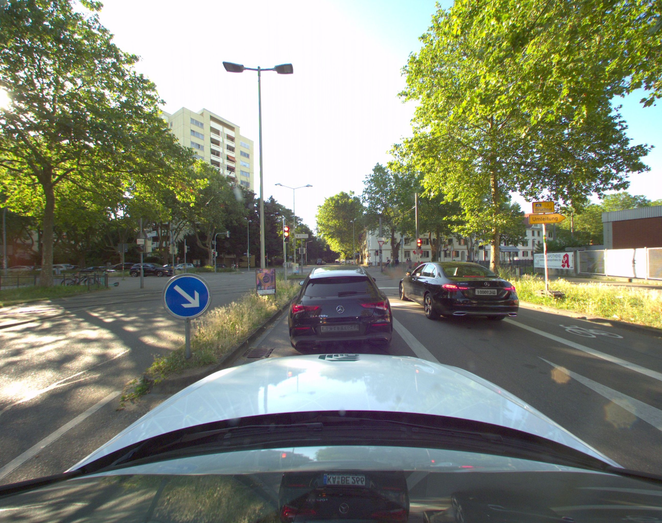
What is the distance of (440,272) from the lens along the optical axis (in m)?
5.96

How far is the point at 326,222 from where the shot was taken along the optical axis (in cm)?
6712

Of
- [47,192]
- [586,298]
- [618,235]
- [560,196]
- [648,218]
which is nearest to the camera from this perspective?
[586,298]

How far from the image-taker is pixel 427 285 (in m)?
6.43

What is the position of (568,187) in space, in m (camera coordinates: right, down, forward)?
(13.17, -4.05, 14.01)

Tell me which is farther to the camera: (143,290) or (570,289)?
(143,290)

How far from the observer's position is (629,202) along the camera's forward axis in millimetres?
75837

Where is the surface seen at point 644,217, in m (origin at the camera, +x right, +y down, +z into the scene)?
(23.32, -3.13, 18.69)

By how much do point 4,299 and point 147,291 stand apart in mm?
5380

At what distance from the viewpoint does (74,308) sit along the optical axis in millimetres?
9293

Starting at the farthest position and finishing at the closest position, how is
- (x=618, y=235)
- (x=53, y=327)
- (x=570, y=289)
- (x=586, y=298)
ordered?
(x=618, y=235)
(x=570, y=289)
(x=586, y=298)
(x=53, y=327)

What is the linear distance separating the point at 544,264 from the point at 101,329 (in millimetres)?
28673

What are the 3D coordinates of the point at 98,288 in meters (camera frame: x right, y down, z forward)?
(-14.11, 1.65, 14.73)

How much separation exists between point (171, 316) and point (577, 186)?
67.4 ft

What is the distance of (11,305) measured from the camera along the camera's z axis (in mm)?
10054

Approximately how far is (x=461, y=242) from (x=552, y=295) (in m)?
57.9

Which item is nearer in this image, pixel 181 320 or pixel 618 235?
pixel 181 320

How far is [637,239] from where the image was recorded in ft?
62.5

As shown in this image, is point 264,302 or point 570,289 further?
point 570,289

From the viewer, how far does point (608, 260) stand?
48.6 ft

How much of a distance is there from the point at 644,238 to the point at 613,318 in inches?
837

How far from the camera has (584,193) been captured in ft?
48.2

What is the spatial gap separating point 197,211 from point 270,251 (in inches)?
766
